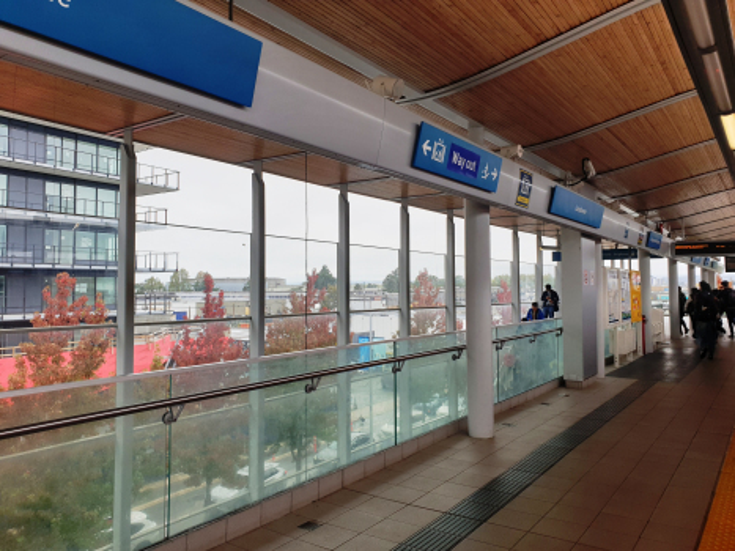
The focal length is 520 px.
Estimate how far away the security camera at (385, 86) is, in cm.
394.1
